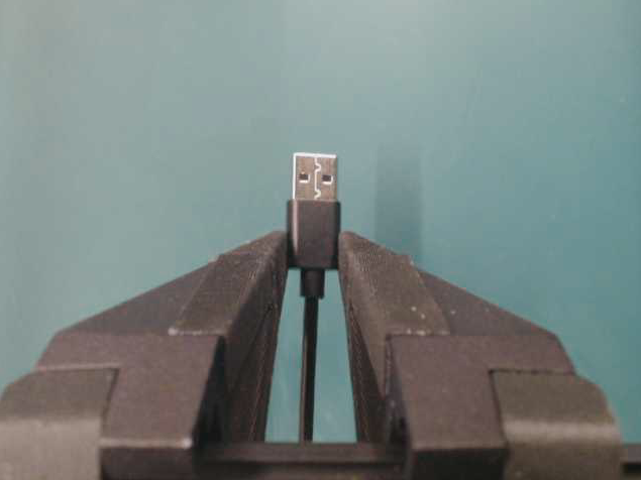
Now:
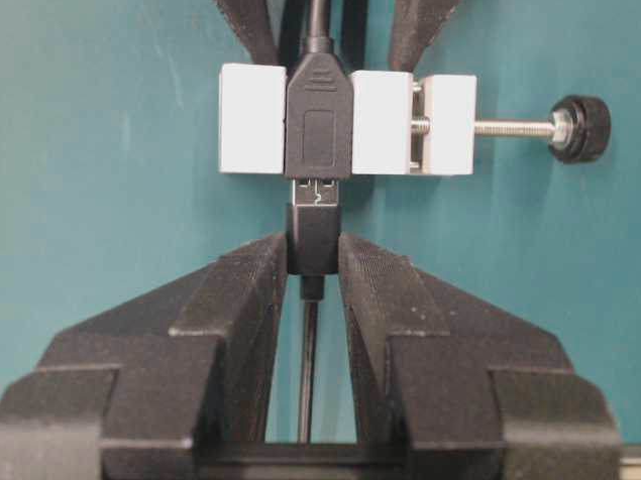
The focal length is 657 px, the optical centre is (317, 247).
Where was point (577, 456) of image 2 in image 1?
on the gripper
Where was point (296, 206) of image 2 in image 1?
moved
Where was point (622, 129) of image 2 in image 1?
out of view
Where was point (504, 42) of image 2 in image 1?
out of view
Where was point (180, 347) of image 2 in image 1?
on the gripper
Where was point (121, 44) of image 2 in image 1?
out of view
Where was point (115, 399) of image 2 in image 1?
on the gripper
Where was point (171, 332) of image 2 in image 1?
on the gripper
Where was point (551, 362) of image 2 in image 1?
on the gripper
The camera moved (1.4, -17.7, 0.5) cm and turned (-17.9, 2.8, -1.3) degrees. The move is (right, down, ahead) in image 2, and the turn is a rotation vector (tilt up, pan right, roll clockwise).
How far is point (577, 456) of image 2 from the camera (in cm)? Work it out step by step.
Same point in image 1: it moves with the camera, so can't triangulate
Estimated depth ≈ 6.8 cm
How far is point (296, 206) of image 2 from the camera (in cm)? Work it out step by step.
Same point in image 1: it moved, so can't triangulate
Estimated depth ≈ 16.5 cm
